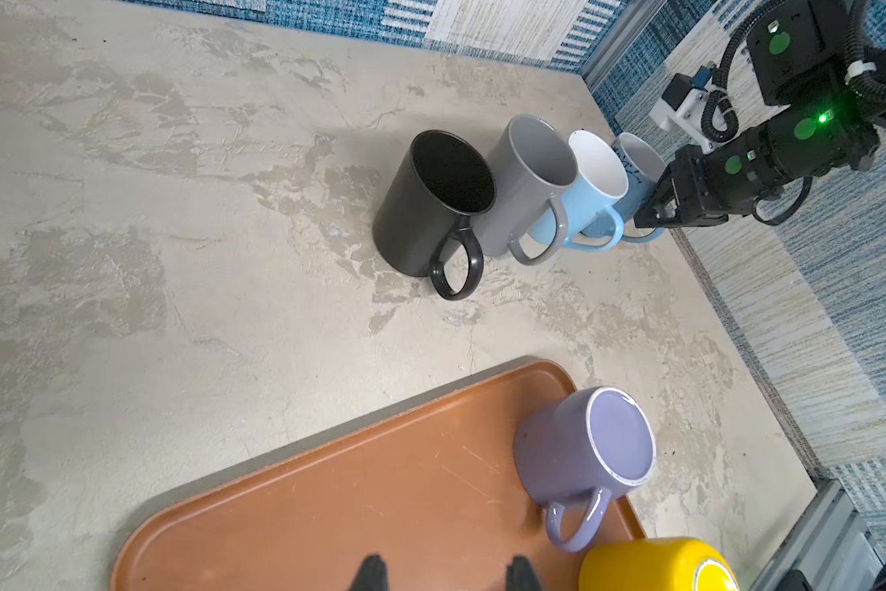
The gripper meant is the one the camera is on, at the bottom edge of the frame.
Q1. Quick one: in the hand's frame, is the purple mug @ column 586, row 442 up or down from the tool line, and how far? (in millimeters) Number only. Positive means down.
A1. 131

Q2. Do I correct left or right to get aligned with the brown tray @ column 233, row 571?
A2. left

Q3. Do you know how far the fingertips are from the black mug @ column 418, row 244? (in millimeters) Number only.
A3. 317

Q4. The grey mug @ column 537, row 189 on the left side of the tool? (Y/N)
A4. N

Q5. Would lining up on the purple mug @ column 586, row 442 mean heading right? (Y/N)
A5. Y

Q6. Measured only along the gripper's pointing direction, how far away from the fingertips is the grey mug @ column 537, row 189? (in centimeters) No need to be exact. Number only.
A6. 34

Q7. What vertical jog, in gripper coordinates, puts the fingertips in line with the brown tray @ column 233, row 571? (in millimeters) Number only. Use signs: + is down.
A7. 156

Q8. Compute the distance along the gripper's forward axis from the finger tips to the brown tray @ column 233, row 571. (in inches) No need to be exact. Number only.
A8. 5

